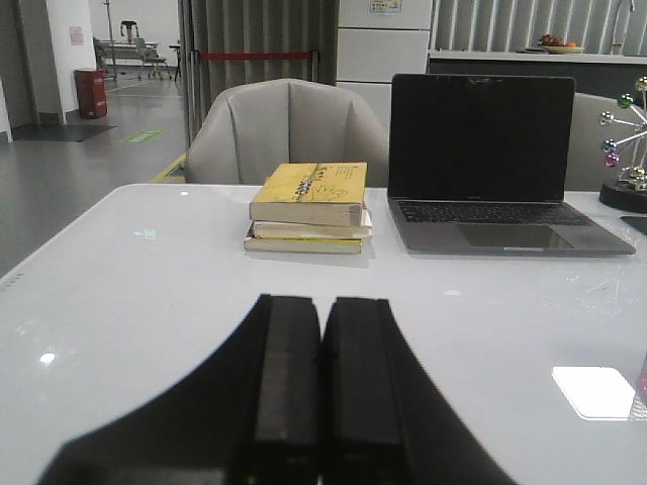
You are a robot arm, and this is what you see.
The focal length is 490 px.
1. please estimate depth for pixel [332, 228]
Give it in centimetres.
63.9cm
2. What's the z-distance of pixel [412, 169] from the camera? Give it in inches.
32.6in
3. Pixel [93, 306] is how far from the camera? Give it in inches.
20.0in
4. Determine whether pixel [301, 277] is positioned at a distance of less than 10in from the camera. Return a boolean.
False
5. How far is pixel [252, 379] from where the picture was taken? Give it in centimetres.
8.2cm
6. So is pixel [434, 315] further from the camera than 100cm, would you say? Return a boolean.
False
